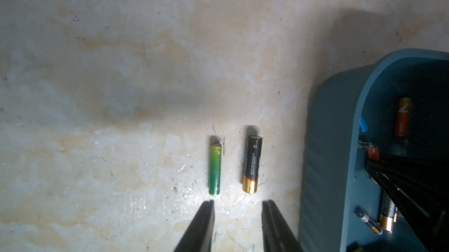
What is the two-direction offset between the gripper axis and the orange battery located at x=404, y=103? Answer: The move is 0.19 m right and 0.00 m up.
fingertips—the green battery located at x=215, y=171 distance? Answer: Approximately 0.06 m.
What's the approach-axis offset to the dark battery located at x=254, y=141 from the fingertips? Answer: I'd say 0.07 m.
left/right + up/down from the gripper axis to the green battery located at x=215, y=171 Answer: In the end effector's frame, pointing the fingers straight at the green battery located at x=215, y=171 calls for a shift of 0.02 m left and 0.03 m down.
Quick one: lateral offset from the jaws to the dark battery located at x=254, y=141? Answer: Roughly 0.01 m right for the dark battery located at x=254, y=141.
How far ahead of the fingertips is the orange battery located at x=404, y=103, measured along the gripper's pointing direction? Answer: That'd be 0.12 m.
